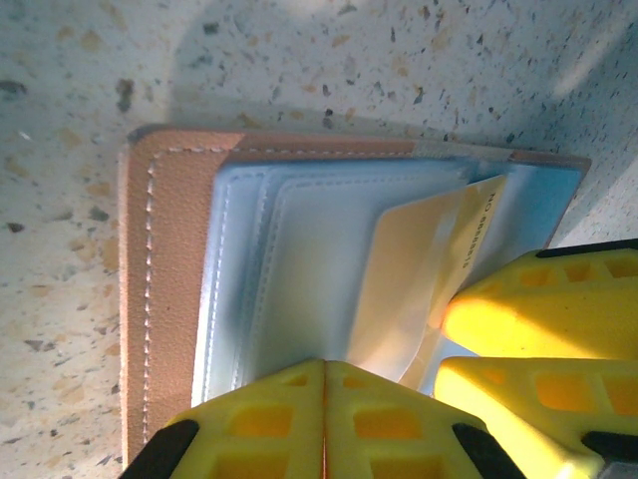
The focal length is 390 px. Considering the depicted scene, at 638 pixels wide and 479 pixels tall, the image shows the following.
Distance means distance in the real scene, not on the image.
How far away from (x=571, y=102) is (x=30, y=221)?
0.15 m

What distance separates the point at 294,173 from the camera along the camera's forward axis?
66mm

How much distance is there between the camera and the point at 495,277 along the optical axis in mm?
127

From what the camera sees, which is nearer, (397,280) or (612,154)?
(397,280)

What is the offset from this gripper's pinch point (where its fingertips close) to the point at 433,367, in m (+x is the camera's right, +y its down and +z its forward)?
(0.040, 0.013, 0.048)

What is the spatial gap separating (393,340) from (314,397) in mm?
48

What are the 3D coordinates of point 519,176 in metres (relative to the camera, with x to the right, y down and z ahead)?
(0.061, -0.019, 0.117)

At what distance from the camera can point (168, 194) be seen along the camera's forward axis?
5.8 cm

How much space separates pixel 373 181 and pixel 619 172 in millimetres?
175

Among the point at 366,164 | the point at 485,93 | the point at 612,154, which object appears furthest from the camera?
the point at 612,154

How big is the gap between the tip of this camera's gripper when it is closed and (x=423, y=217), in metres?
0.05

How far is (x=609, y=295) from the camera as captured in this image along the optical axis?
105 millimetres

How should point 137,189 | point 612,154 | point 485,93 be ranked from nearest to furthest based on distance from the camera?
point 137,189 → point 485,93 → point 612,154

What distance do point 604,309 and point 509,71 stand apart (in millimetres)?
70

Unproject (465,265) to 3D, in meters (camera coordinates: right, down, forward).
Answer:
(0.045, 0.008, 0.120)

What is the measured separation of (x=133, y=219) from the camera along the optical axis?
0.190 ft

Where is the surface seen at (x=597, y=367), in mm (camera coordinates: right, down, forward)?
(62, 28, 85)

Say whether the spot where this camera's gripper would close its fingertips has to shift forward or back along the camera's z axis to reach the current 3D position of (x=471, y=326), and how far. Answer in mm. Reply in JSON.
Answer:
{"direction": "forward", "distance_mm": 32}

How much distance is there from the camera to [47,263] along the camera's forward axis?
5.6 cm

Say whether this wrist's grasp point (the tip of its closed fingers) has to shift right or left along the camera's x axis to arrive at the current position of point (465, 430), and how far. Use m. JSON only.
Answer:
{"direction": "right", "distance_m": 0.022}

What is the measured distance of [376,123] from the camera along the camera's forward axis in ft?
0.27

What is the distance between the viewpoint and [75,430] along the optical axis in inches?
2.87

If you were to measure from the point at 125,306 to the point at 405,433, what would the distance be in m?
0.05

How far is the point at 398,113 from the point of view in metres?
0.08

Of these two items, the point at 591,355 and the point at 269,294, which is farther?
the point at 591,355
